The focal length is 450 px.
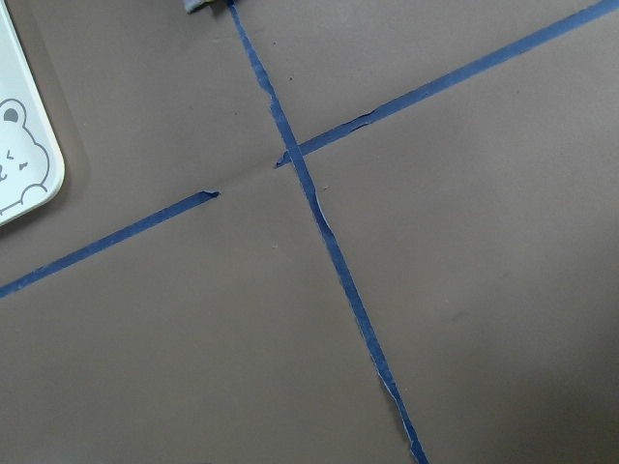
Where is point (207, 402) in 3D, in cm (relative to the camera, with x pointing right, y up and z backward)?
(-9.0, -15.0, -38.8)

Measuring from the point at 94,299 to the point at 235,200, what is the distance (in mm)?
163

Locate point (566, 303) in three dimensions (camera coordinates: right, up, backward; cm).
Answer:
(18.9, -5.4, -33.1)

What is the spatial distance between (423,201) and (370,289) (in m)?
0.081

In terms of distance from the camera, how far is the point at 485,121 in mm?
341

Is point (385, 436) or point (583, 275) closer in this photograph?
point (583, 275)

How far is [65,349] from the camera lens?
0.416 meters

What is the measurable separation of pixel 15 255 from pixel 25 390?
129 millimetres

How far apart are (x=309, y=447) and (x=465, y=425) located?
0.414 feet

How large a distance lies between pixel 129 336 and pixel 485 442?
31.1 centimetres

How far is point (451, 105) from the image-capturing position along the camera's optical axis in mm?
346

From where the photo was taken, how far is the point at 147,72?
395 mm

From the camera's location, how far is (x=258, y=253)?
14.85 inches

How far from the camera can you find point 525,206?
33.6 cm

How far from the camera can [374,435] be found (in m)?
0.360

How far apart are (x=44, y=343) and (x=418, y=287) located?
0.347 metres

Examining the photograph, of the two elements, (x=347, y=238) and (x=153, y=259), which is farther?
(x=153, y=259)

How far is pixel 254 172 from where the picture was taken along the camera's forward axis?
1.237ft

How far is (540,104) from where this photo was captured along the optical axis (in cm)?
33.3

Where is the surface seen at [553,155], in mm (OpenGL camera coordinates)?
(180, 56, -332)

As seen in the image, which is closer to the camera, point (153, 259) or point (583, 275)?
point (583, 275)
